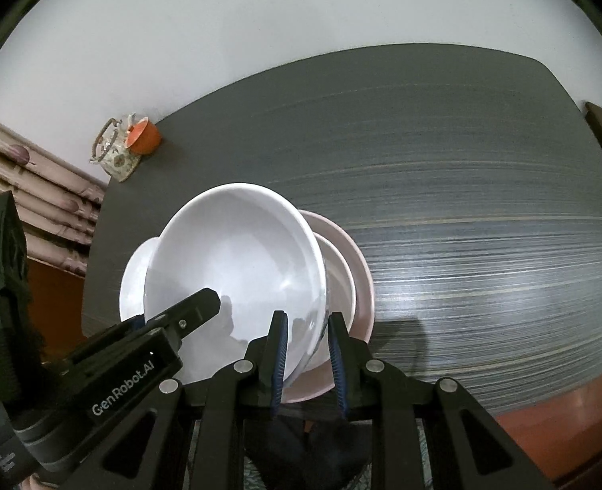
shallower of point x=229, y=217 and point x=151, y=179:
point x=229, y=217
range to point x=172, y=236:
0.127 m
point x=426, y=249 depth:
0.205 m
point x=248, y=313 depth value:
0.145 m
point x=463, y=311 depth (from camera):
0.176 m
depth at point x=152, y=273:
0.127 m
point-to-point distance point x=248, y=313–point x=463, y=311:
0.179 m
